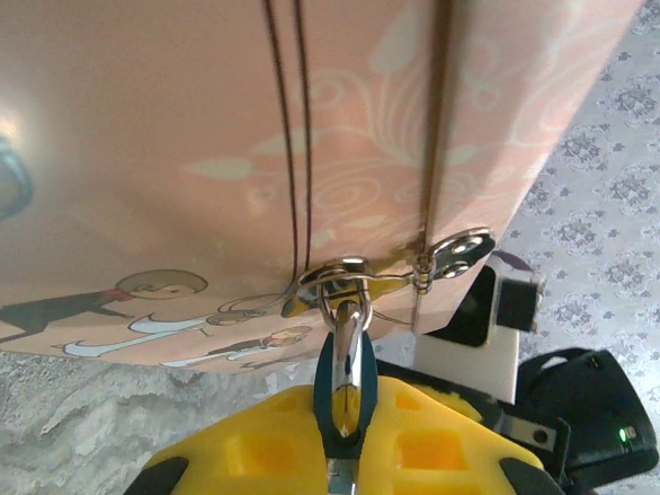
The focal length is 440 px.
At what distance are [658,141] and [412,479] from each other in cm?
68.9

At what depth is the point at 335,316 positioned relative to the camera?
0.266 ft

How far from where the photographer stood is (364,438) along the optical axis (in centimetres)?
6.9

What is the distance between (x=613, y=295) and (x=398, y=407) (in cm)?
65.8

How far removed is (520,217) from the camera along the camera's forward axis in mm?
616

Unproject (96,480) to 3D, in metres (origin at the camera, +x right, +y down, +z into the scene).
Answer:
(-0.090, 0.090, 0.171)

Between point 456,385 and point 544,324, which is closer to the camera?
point 456,385

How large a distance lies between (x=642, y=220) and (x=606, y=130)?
0.13 meters

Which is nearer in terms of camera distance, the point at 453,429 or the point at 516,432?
the point at 453,429

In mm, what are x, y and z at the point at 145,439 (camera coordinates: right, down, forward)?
(-85, 88, 204)

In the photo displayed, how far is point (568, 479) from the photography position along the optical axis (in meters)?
0.26

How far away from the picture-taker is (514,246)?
62.3 cm

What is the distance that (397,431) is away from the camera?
0.07m

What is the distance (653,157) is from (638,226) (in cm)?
9.3

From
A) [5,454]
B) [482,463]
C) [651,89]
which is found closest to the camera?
[482,463]

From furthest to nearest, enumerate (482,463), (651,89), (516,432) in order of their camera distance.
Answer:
(651,89) > (516,432) > (482,463)

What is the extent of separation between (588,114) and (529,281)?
495mm

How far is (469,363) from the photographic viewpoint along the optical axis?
8.40 inches

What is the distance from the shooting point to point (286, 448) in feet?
0.23

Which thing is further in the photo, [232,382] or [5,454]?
[232,382]

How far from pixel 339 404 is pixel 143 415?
0.16 m

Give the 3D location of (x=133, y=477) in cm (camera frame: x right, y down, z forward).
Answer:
(-8.7, 10.1, 19.4)

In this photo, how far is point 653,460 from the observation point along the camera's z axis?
245mm
